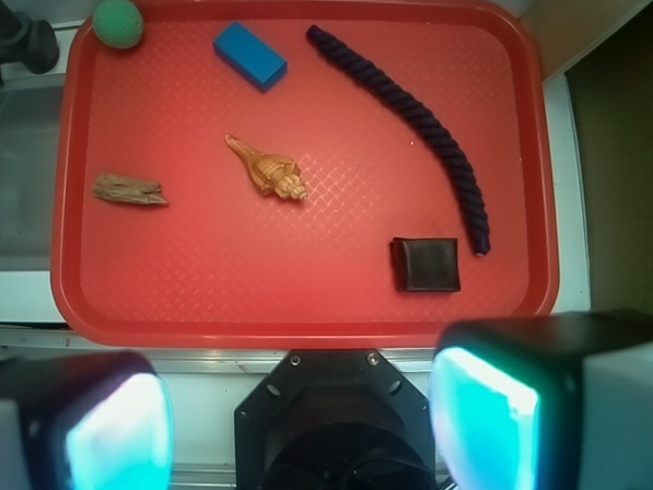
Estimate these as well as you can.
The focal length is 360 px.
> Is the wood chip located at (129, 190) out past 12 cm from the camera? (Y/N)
Y.
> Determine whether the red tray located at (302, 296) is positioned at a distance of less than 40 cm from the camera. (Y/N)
Y.
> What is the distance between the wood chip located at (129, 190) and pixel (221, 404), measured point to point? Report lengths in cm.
18 cm.
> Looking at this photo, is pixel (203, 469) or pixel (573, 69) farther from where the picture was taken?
Pixel (573, 69).
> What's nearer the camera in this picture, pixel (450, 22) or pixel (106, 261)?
Pixel (106, 261).
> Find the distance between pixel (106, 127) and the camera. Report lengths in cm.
29 cm.
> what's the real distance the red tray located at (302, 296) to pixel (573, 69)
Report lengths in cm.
32 cm.
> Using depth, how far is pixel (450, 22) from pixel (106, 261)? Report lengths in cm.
36 cm.
